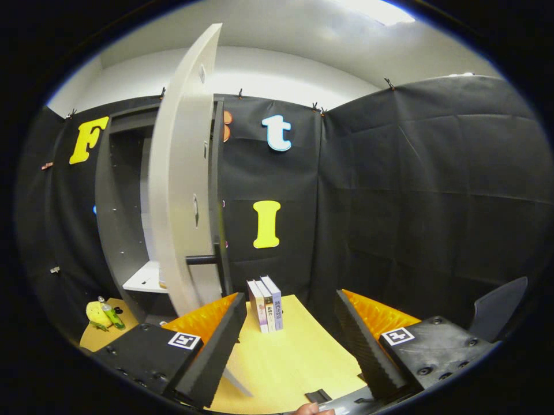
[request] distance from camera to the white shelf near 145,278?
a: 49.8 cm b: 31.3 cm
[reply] a: 49.8 cm
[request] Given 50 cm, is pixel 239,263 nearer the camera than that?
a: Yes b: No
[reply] b: No
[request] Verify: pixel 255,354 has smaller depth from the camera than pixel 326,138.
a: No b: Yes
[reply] b: Yes
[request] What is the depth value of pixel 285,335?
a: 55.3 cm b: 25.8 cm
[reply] a: 55.3 cm
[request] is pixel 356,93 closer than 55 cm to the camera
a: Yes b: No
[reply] b: No
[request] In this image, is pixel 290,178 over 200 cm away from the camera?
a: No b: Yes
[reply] a: No
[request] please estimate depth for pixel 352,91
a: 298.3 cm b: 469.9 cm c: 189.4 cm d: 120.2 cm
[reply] d: 120.2 cm
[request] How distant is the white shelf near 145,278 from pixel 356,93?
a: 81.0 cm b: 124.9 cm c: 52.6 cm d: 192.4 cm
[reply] d: 192.4 cm
